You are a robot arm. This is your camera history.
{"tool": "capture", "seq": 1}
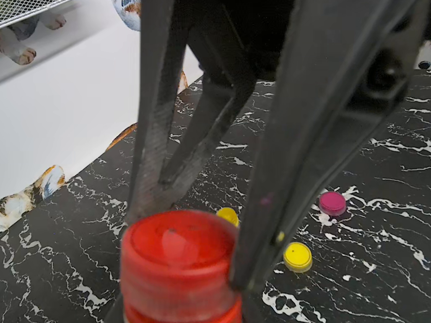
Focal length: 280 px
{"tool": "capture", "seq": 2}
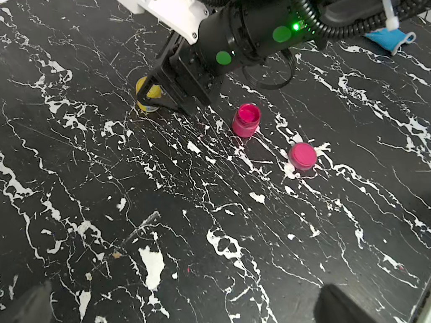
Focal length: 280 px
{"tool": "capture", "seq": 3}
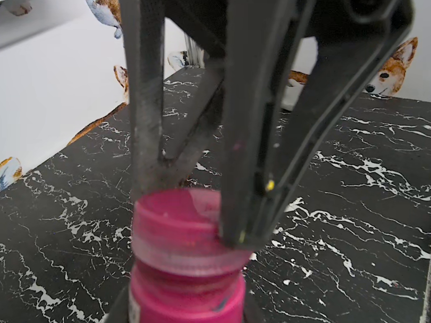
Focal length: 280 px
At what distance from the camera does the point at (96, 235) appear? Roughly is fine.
Estimated at 45 centimeters.
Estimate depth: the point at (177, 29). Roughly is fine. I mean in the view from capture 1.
Its depth is about 8 centimeters.
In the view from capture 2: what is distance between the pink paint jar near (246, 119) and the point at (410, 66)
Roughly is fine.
They're about 32 centimeters apart.
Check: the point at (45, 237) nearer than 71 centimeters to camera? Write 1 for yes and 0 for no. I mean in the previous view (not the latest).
1
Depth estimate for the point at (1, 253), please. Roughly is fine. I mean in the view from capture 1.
50 centimeters from the camera.
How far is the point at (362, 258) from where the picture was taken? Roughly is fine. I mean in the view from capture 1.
36 centimeters, roughly.
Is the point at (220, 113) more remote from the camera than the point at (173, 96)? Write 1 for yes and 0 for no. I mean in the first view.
1
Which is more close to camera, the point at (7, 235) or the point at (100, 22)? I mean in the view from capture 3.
The closer one is the point at (7, 235).
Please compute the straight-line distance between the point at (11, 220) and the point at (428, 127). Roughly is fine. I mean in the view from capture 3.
Somewhere around 80 centimeters.
